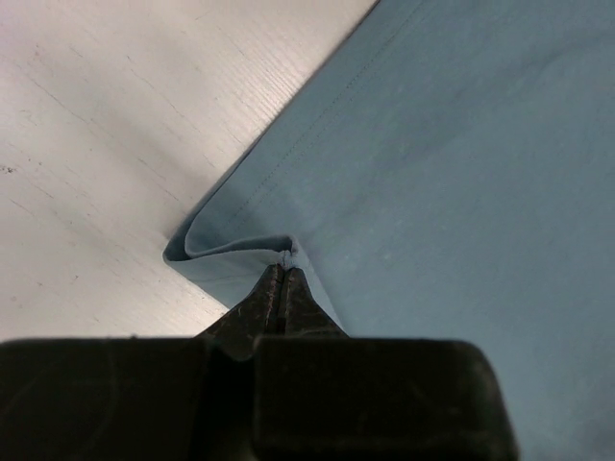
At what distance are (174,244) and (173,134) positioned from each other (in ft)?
0.196

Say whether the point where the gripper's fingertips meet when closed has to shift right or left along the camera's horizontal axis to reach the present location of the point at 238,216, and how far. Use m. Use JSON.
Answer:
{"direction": "left", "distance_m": 0.029}

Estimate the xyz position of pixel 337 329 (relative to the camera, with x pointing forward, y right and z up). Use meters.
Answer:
(0.086, 0.009, -0.022)

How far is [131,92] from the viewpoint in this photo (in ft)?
0.594

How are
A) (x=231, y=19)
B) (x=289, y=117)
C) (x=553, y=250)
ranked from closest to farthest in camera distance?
1. (x=231, y=19)
2. (x=289, y=117)
3. (x=553, y=250)

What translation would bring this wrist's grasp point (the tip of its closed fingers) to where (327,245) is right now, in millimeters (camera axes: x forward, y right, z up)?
(82, 22, 10)

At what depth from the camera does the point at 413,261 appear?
0.249 m

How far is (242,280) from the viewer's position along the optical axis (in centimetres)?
22.0

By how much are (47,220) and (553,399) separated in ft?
1.353

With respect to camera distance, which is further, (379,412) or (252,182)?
(252,182)

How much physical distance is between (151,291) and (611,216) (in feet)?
1.060

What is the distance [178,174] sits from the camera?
19.9cm

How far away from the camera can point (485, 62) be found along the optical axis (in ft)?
0.701

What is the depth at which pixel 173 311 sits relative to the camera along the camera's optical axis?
225mm

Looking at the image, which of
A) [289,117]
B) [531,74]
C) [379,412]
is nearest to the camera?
[379,412]

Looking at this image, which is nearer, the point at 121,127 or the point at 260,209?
the point at 121,127

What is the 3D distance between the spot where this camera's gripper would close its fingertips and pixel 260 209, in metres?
0.074

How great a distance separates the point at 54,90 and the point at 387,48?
166 millimetres

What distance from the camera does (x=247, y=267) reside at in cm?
21.0

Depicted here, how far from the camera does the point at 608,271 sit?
292 millimetres

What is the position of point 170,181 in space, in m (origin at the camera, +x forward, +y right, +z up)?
(0.199, -0.069, 0.028)

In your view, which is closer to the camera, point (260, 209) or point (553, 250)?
point (260, 209)

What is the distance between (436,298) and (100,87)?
23.9 cm

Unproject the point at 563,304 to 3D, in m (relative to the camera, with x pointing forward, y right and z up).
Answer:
(0.295, 0.208, -0.056)

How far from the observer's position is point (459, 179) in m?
0.236

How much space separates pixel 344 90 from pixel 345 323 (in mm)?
147

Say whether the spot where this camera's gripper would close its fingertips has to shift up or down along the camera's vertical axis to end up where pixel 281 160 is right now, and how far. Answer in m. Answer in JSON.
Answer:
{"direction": "up", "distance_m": 0.057}
